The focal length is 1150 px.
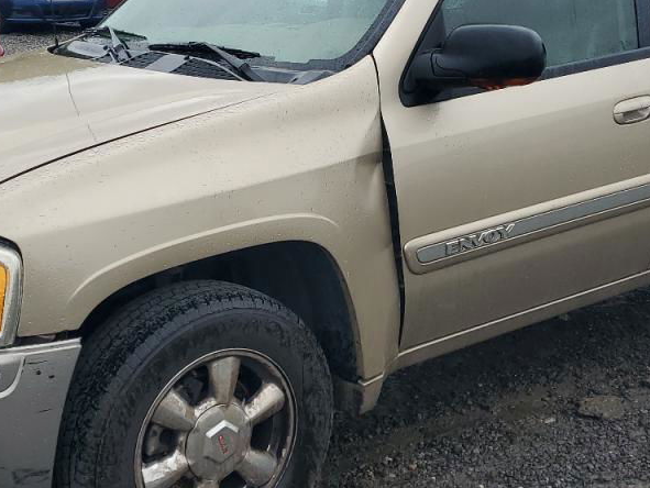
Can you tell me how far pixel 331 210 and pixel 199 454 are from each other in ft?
2.35

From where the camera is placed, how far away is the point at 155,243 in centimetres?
272

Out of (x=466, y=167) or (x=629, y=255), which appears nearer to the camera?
(x=466, y=167)

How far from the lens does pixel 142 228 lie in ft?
8.88

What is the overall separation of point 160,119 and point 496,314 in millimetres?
1281

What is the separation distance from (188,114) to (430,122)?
71cm

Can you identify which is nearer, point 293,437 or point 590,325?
point 293,437

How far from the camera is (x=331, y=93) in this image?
3.11 m

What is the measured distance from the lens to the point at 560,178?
3.55m

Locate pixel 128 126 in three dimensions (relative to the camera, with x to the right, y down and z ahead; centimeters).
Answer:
(-50, -30, 291)

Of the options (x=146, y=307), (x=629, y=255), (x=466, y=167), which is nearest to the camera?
(x=146, y=307)

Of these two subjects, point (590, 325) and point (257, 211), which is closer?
point (257, 211)

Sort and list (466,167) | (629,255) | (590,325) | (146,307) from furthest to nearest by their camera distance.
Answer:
(590,325)
(629,255)
(466,167)
(146,307)

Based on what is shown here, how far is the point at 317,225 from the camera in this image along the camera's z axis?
3.00 metres

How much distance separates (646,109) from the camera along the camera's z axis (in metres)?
3.77

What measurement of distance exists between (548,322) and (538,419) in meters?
0.95

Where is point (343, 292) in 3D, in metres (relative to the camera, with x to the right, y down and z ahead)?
(0.05, 0.13, 3.13)

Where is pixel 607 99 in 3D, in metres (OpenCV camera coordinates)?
(0.90, -0.46, 3.67)

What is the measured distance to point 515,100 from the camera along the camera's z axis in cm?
345

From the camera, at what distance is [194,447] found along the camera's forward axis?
2.89 m

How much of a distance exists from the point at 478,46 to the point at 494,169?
0.43m

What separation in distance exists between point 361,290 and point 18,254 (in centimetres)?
99

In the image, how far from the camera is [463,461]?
3683 mm
